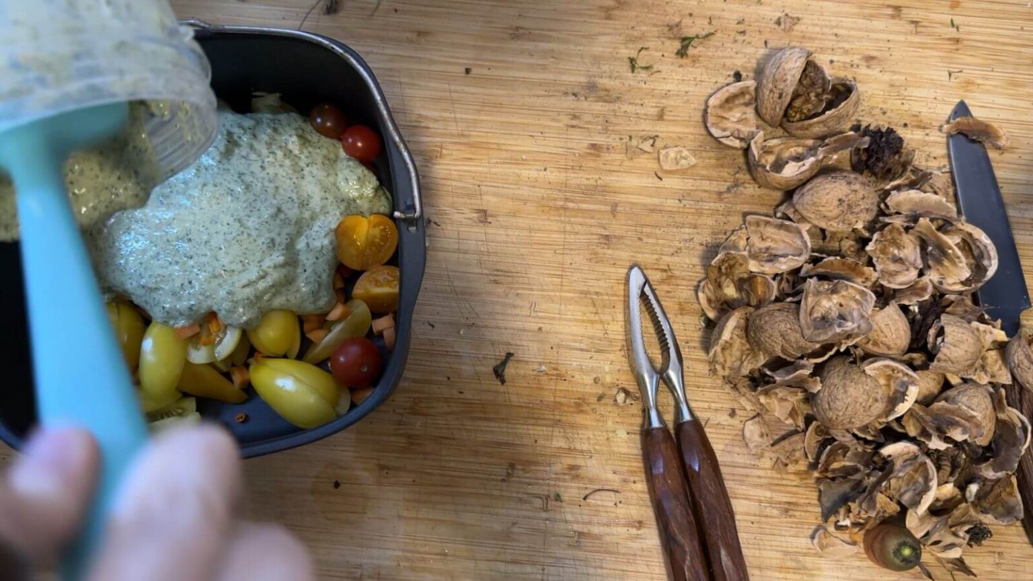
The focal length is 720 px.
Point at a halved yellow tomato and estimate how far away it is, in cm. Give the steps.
Location: (160, 362)
Opposite edges: (157, 400), (164, 325)
Size in the image = √((164 - 157)² + (400 - 325)²) = 75 px
Real size ≈ 3.0 cm
Distance from the camera = focal length × real size / size in the image = 720 × 3.0 / 75 = 28.8 cm
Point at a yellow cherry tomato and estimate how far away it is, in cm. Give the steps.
Location: (296, 390)
Opposite edges: (251, 367), (335, 411)
Size in the image = √((335 - 251)² + (411 - 367)²) = 95 px
Real size ≈ 3.9 cm
Distance from the camera = focal length × real size / size in the image = 720 × 3.9 / 95 = 29.6 cm
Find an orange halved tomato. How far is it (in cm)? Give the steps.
Location: (366, 241)
Opposite edges: (337, 249), (397, 232)
Size in the image = √((397 - 337)² + (249 - 232)²) = 62 px
Real size ≈ 2.6 cm
Distance from the camera = focal length × real size / size in the image = 720 × 2.6 / 62 = 30.2 cm
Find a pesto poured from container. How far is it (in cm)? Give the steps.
Location: (239, 226)
Opposite edges: (106, 288), (362, 167)
Size in the image = √((362 - 106)² + (288 - 167)²) = 283 px
Real size ≈ 11.8 cm
Distance from the camera = focal length × real size / size in the image = 720 × 11.8 / 283 = 30.0 cm
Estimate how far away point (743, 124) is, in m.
0.33
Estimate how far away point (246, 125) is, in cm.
30.7
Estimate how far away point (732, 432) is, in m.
0.32
